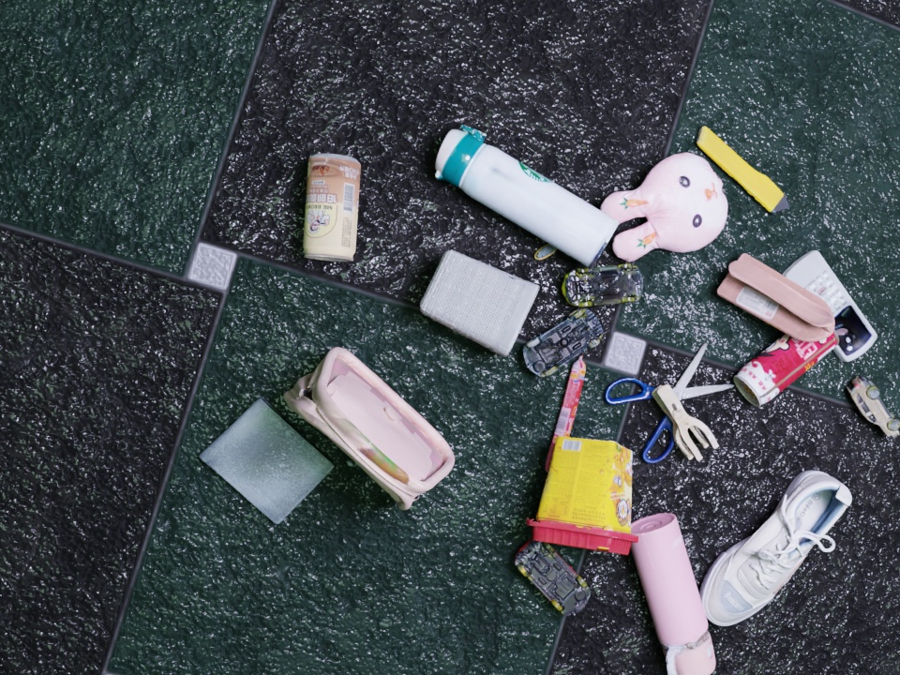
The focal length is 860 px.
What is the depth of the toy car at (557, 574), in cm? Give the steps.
Edge pixels: (521, 546), (584, 607)
Physical size ≈ 10.7 cm
Apparent size = sqrt((584 - 521)^2 + (607 - 546)^2) = 88 px
Distance = focal length * physical size / apparent size = 860 * 10.7 / 88 = 104.6 cm
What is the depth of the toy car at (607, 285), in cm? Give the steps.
Edge pixels: (561, 290), (643, 281)
Physical size ≈ 10.1 cm
Apparent size = sqrt((643 - 561)^2 + (290 - 281)^2) = 82 px
Distance = focal length * physical size / apparent size = 860 * 10.1 / 82 = 105.9 cm
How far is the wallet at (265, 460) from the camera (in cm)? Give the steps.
Edge pixels: (229, 426), (305, 497)
Physical size ≈ 12.0 cm
Apparent size = sqrt((305 - 229)^2 + (497 - 426)^2) = 104 px
Distance = focal length * physical size / apparent size = 860 * 12.0 / 104 = 99.2 cm
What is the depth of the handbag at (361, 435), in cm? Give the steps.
Edge pixels: (313, 371), (438, 483)
Physical size ≈ 17.7 cm
Apparent size = sqrt((438 - 313)^2 + (483 - 371)^2) = 168 px
Distance = focal length * physical size / apparent size = 860 * 17.7 / 168 = 90.6 cm
